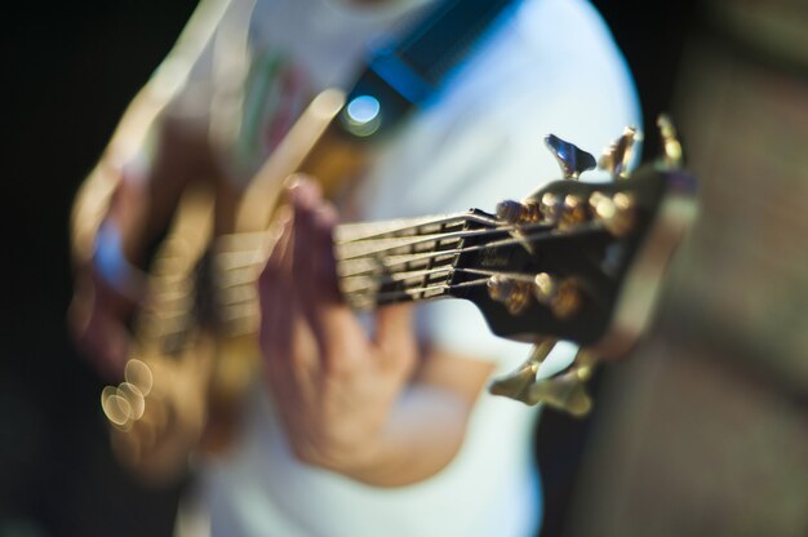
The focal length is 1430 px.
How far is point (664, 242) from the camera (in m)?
0.783
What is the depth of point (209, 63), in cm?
137.4
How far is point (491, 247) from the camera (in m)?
0.871
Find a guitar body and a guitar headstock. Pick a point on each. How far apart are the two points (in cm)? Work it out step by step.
Guitar body: at (230, 266), depth ≈ 120.6 cm
Guitar headstock: at (578, 262), depth ≈ 82.4 cm
Gap across the image ≈ 24.7 cm
Depth gap = 120.6 - 82.4 = 38.2 cm
Total distance = √(gap across the image² + depth gap²) = √(24.7² + 38.2²) = 45.5 cm
